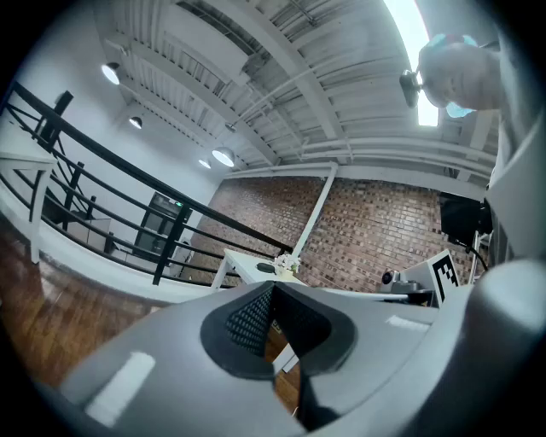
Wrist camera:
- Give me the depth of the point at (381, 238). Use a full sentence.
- The camera is separated from the point at (381, 238) by 1.23 m.
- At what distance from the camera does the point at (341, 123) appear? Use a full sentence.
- The camera depth at the point at (341, 123) is 1.56 m.
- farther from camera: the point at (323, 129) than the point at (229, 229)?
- No.
